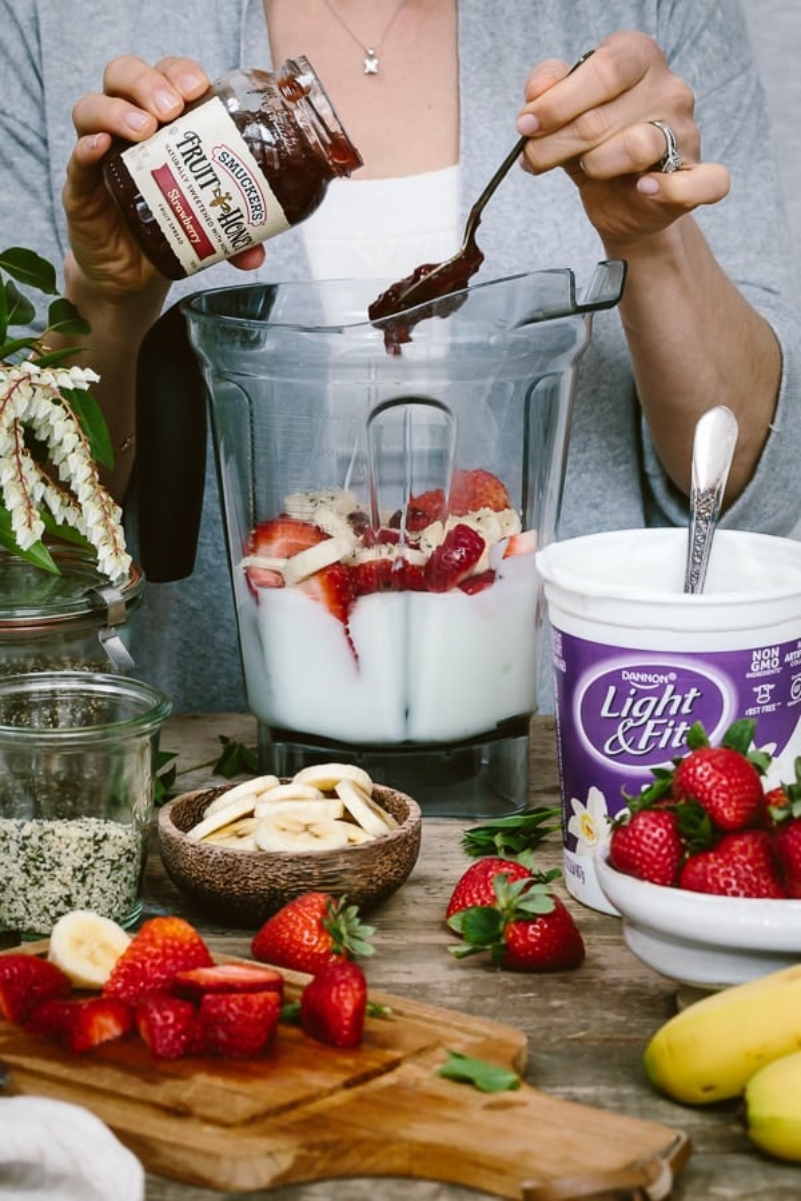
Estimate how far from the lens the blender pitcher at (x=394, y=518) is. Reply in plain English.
Roughly 37.6 in.
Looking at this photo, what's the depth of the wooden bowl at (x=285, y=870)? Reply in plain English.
About 33.2 in from the camera.
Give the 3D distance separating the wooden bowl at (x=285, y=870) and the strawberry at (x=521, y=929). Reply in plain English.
3.6 in
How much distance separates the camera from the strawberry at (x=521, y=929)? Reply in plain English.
I'd estimate 32.6 in.
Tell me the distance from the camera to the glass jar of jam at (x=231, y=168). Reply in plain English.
The glass jar of jam at (x=231, y=168) sits about 34.9 in away.
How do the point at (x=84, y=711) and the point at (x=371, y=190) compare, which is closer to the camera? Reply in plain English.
the point at (x=84, y=711)
